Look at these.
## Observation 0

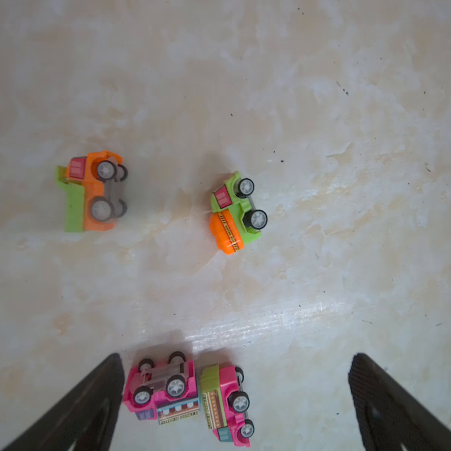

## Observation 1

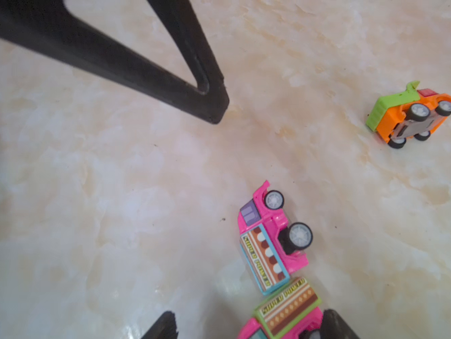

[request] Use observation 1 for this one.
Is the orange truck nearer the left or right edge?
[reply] right
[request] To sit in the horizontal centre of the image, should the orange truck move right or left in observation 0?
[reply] right
